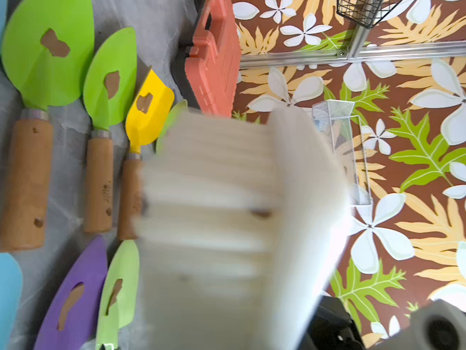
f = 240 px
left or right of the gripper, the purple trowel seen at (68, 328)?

Left

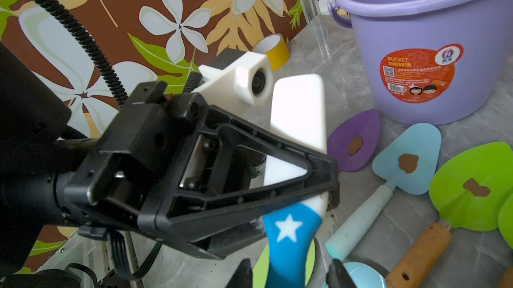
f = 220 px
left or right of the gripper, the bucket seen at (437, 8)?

Right

